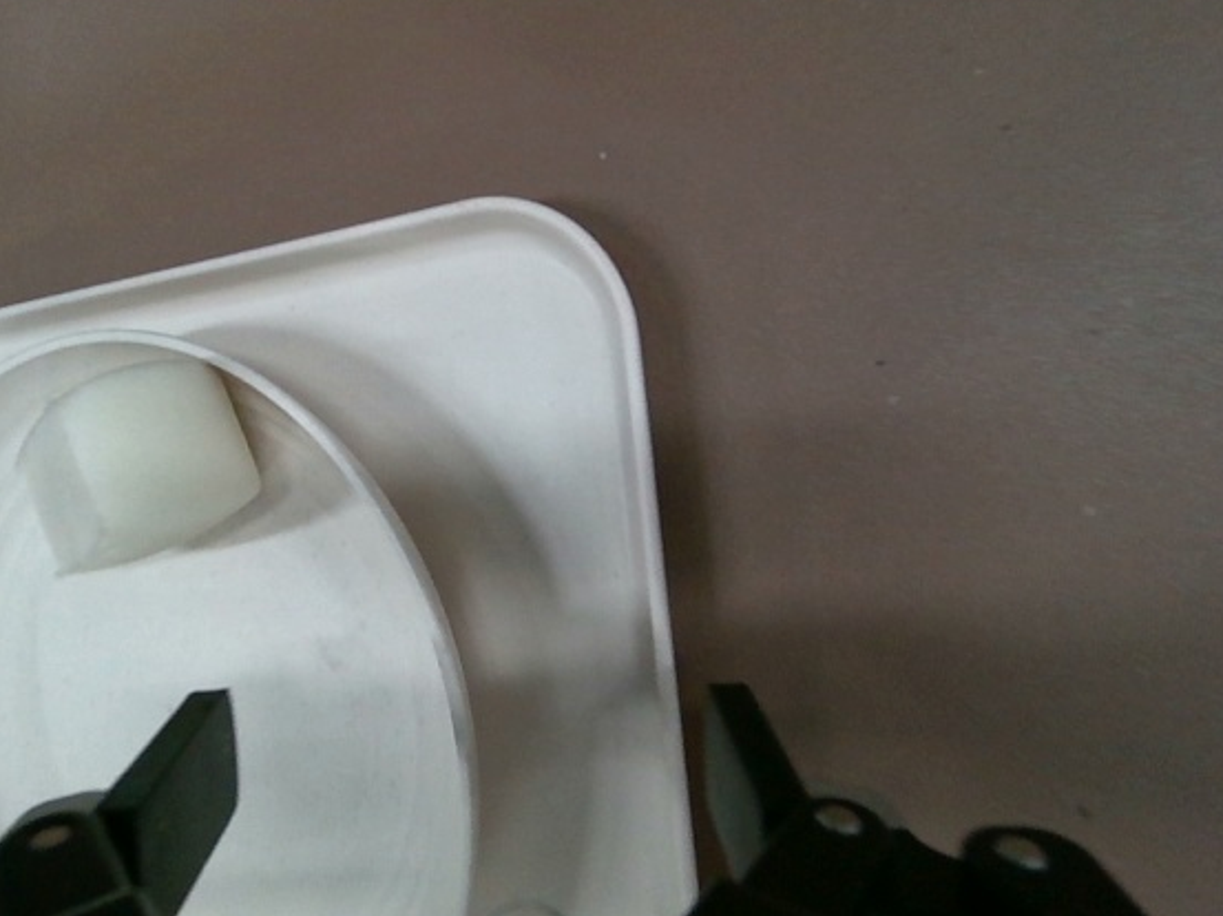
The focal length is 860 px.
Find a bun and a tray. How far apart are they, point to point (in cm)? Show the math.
Bun: pixel (138, 461), depth ≈ 19.1 cm
Tray: pixel (547, 436), depth ≈ 19.2 cm
Gap across the image ≈ 9.2 cm
Depth gap = 19.2 - 19.1 = 0.1 cm
Straight-line distance = sqrt(gap across the image^2 + depth gap^2) = sqrt(9.2^2 + 0.1^2) = 9.2 cm
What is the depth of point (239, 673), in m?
0.217
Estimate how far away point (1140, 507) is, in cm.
14.8
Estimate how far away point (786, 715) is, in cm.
17.2
